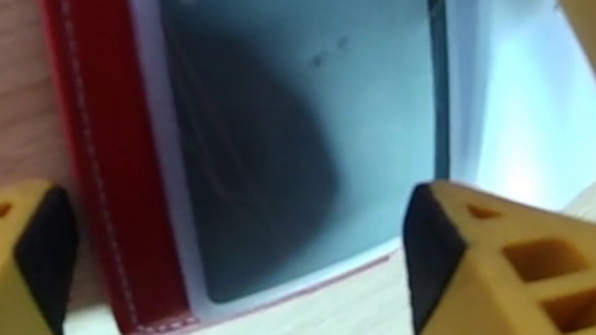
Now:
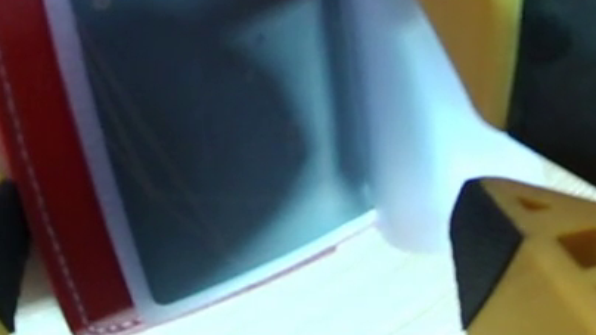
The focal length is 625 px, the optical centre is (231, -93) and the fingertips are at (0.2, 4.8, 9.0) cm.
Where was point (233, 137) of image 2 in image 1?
[314, 138]
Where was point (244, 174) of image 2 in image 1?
[320, 177]
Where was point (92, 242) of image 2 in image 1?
[152, 239]
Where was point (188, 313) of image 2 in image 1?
[243, 314]
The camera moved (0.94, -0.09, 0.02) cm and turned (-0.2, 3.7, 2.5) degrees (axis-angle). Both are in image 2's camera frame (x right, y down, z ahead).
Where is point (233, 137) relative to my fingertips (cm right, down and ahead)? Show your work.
In image 1: (314, 138)
Lens distortion: too large to triangulate
Estimated depth ~ 10.2 cm
Right of the camera ~ 0.0 cm
Down from the camera ~ 4.0 cm
From the fingertips = (right, down, depth) - fingertips = (0.0, 4.0, 10.2) - (0.2, 4.8, 9.0) = (-0.2, -0.8, 1.2) cm
Would closing now pinch that exact spot? maybe
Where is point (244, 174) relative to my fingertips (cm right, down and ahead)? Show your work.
In image 1: (320, 177)
Lens distortion: too large to triangulate
Estimated depth ~ 10.3 cm
Right of the camera ~ 0.2 cm
Down from the camera ~ 4.7 cm
From the fingertips = (right, down, depth) - fingertips = (0.2, 4.7, 10.3) - (0.2, 4.8, 9.0) = (0.0, -0.1, 1.3) cm
Would closing now pinch that exact spot? maybe
